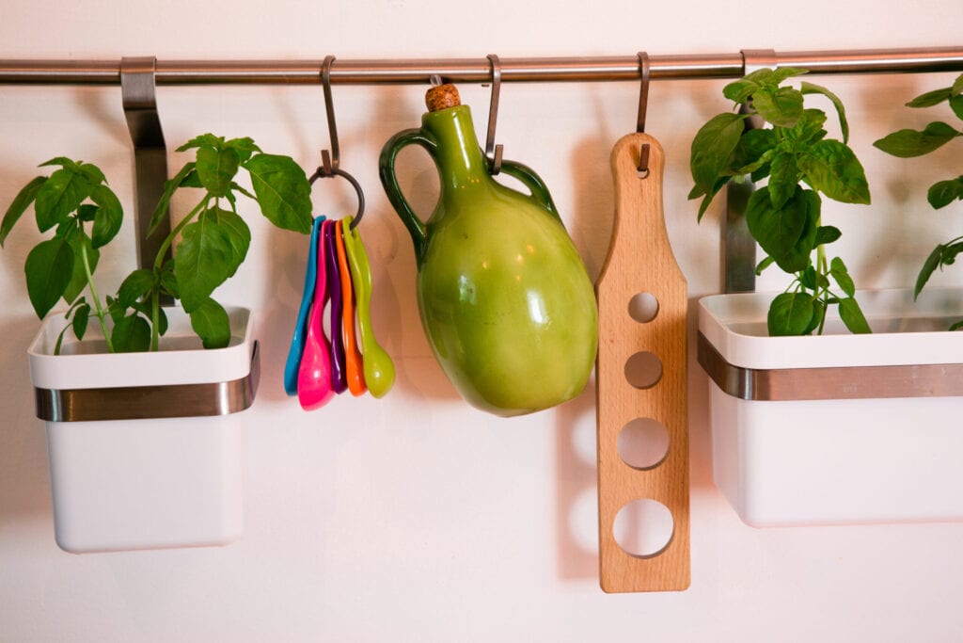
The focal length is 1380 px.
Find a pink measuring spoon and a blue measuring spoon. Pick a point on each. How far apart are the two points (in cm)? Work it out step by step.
Pink measuring spoon: at (317, 345), depth ≈ 88.9 cm
Blue measuring spoon: at (302, 313), depth ≈ 88.8 cm
Offset in the image plane ≈ 2.2 cm
Depth offset = 88.9 − 88.8 = 0.1 cm
Distance = √(offset in the image plane² + depth offset²) = √(2.2² + 0.1²) = 2.2 cm
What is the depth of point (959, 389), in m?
0.860
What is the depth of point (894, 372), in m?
0.856
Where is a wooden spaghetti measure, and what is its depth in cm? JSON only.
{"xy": [641, 399], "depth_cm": 94.0}
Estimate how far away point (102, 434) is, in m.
0.844
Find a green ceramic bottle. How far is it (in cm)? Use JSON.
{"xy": [495, 273], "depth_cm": 83.2}
